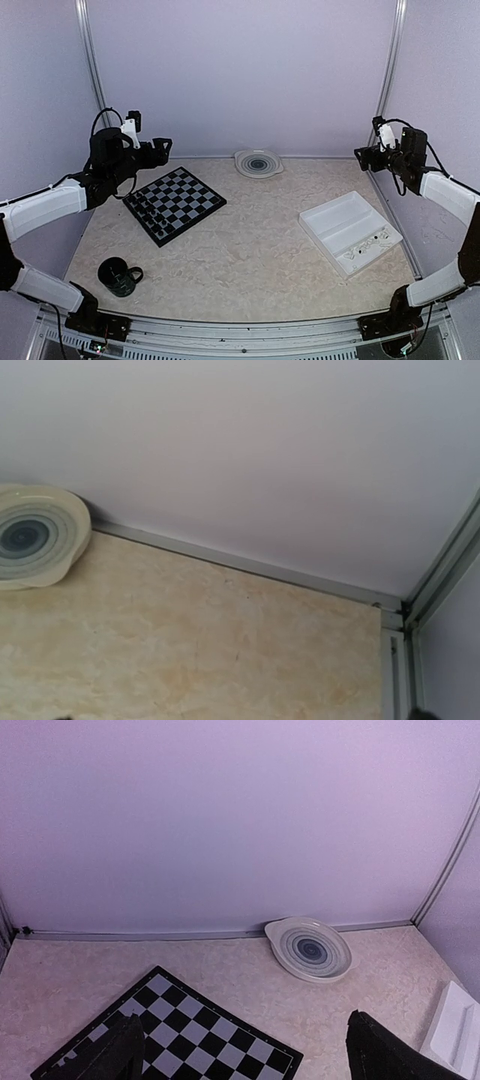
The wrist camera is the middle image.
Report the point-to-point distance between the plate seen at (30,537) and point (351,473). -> Approximately 406 mm
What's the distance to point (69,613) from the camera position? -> Approximately 405 mm
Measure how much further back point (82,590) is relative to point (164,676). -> Approximately 61 mm
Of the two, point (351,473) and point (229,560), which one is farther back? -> Point (229,560)
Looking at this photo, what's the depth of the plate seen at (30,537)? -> Approximately 463 mm
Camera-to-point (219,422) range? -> Approximately 408 mm
